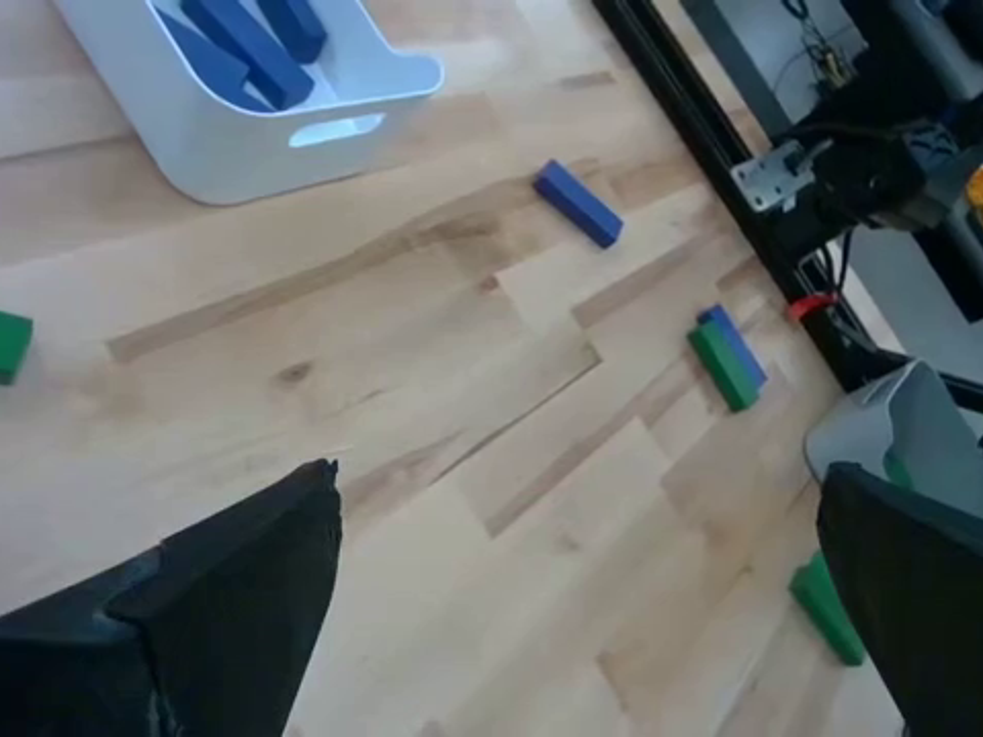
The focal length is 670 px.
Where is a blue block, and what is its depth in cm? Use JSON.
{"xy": [556, 185], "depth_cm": 48.3}
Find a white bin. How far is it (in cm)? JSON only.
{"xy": [234, 154], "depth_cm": 29.8}
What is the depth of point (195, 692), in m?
0.07
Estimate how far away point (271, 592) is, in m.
0.08
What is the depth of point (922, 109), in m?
0.84
